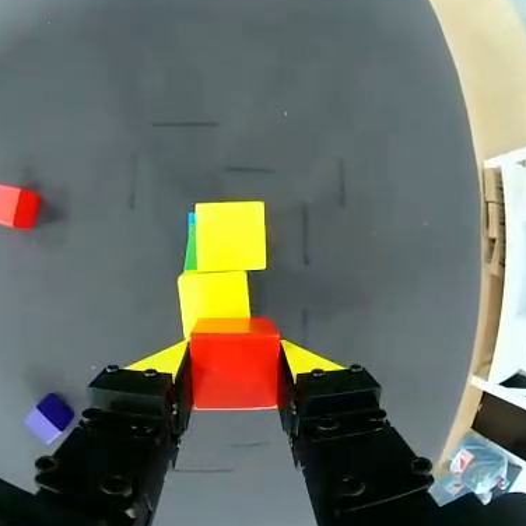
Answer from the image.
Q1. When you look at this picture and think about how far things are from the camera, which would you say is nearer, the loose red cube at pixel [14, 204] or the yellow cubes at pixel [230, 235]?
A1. yellow cubes

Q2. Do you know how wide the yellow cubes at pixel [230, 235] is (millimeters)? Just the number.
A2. 30

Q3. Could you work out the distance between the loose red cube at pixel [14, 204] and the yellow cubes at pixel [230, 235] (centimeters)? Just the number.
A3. 17.0

